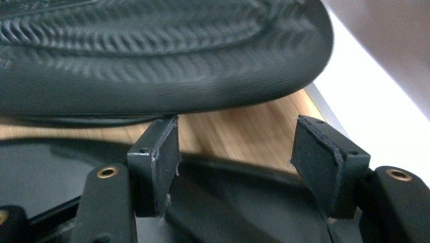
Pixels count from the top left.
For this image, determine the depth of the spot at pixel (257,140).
about 0.156 metres
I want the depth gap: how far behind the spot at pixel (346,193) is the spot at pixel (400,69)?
about 0.108 metres
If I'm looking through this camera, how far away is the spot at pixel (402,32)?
about 0.193 metres
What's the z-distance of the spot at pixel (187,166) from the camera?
about 0.137 metres
